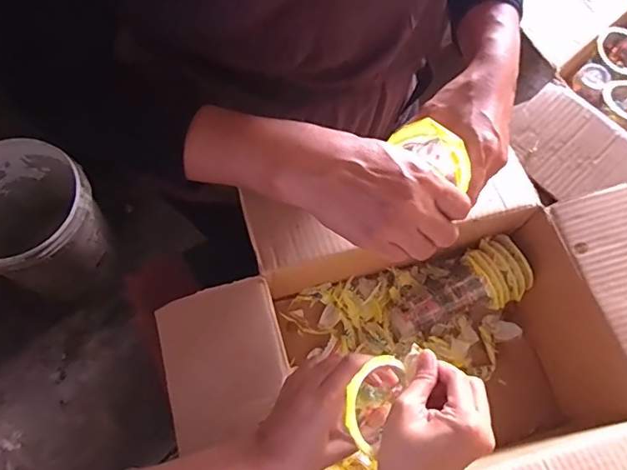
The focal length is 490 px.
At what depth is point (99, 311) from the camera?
1.282 m

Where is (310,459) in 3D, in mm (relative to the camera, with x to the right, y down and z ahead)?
(-3, 172, 376)

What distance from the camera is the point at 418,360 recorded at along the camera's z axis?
395 mm

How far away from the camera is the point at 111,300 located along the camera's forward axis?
129.1 cm

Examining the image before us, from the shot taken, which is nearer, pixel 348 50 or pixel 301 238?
pixel 348 50

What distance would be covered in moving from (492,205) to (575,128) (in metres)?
0.167

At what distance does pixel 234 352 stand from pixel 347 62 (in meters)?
0.287

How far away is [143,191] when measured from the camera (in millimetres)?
1332

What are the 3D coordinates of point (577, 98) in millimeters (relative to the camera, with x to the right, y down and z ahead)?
(331, -172, 642)

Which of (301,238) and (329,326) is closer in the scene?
(301,238)

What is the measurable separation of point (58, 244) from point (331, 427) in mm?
828

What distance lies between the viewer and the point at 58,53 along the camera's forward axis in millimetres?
946

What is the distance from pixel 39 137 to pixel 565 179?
104.9cm

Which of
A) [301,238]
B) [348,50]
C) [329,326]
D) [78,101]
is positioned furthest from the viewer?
[78,101]

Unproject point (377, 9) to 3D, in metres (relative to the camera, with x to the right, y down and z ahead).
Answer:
(0.049, -0.174, 0.383)

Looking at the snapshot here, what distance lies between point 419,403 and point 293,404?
0.097 meters

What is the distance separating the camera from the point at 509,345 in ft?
2.107

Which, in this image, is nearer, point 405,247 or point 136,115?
point 405,247

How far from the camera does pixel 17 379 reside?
1185 millimetres

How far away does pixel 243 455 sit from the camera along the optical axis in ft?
1.247

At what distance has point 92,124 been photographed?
43.96 inches

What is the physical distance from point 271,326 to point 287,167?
8.19 inches

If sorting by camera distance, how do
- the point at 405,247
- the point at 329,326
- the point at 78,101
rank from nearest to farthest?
the point at 405,247
the point at 329,326
the point at 78,101
